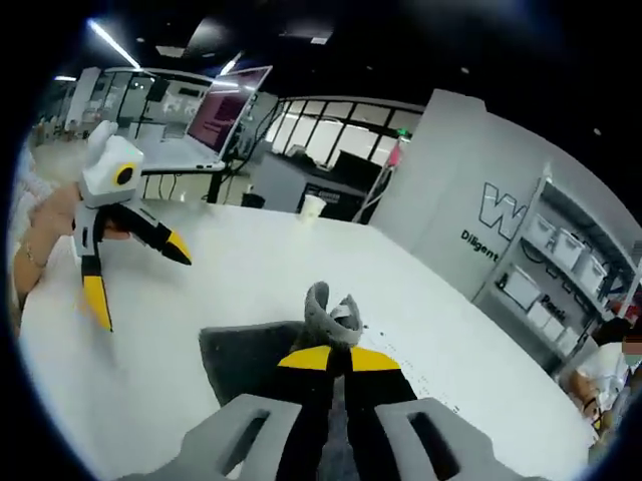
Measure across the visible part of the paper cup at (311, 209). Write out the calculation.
Actual size ≈ 8.4 cm
Edges: (308, 221), (316, 197)
Size in the image = sqrt((316 - 308)^2 + (221 - 197)^2) = 25 px
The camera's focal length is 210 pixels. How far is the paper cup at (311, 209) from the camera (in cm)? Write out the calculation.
Depth = focal length * actual size / size in the image = 210 * 8.4 / 25 = 70.6 cm
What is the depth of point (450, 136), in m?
2.05
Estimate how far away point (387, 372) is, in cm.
7.9
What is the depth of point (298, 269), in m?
0.43
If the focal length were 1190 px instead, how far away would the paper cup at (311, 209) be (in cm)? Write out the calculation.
Depth = focal length * actual size / size in the image = 1190 * 8.4 / 25 = 399.8 cm
